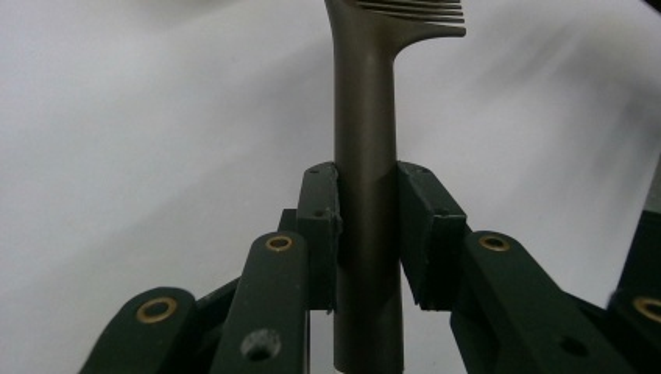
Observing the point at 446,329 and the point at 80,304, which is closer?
the point at 80,304

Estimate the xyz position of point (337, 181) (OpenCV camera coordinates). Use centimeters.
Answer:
(0.2, -0.2, 9.1)

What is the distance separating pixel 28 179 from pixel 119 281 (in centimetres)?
5.8

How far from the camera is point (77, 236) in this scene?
0.135m

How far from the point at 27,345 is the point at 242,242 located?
0.080m

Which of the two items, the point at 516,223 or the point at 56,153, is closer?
the point at 56,153

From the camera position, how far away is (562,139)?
237 mm

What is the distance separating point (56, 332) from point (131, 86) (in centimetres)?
11.3

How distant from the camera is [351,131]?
0.295 feet

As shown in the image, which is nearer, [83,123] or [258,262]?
[258,262]

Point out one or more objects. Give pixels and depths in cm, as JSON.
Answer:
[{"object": "handle", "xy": [364, 194], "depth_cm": 8.6}]

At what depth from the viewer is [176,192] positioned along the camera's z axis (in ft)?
0.500

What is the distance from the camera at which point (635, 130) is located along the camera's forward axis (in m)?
0.263

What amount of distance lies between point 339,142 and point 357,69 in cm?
2.1

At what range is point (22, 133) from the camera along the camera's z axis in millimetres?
145

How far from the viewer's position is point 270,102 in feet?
0.608

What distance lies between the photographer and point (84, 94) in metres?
0.159

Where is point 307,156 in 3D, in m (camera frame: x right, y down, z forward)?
(-0.012, -0.016, 0.178)
